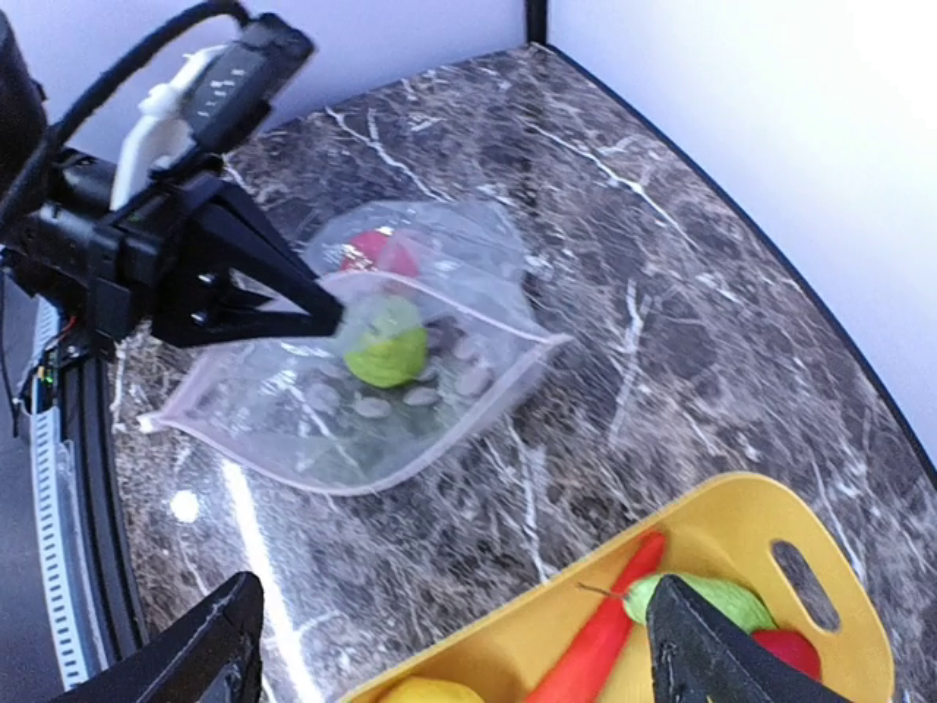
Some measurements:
[request] From the spot where the gripper fingertips meet, where is the food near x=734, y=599? I want three numbers in cm, along the camera axes x right, y down, z forward.
[reply] 18.7, 11.4, 18.0
